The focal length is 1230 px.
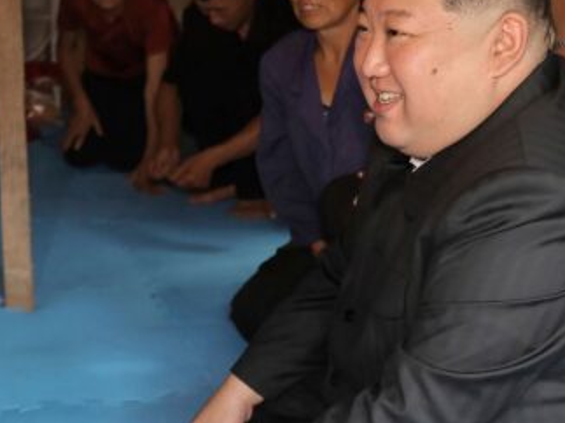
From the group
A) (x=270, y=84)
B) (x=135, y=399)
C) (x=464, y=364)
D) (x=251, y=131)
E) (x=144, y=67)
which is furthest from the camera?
(x=144, y=67)

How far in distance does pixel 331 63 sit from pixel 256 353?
4.14 ft

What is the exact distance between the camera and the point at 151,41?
207 inches

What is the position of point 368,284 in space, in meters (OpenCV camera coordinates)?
(0.14, 0.12, 2.12)

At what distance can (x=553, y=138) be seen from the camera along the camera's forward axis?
187cm

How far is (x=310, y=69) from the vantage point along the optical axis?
11.6 feet

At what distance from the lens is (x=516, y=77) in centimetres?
195

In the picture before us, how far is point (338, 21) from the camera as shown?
3.37 meters

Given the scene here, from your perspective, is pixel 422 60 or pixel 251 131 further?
pixel 251 131

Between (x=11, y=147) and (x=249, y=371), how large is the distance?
4.49ft

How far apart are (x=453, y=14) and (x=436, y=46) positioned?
52 millimetres

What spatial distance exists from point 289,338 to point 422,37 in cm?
76

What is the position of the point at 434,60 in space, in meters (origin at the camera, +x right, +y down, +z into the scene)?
(0.23, -0.23, 1.91)

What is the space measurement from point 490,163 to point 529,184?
3.0 inches

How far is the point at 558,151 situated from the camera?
1.85 metres

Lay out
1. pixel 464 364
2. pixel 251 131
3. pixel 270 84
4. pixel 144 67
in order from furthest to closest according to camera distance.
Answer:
pixel 144 67, pixel 251 131, pixel 270 84, pixel 464 364

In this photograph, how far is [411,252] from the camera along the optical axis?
6.42 feet

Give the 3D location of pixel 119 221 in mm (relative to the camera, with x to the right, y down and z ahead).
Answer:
(-604, 36, 4558)

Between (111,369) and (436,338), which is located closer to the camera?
(436,338)

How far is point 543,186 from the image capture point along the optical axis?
1811 millimetres

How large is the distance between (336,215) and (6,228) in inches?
39.2

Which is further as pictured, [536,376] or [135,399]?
[135,399]

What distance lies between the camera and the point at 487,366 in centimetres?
181
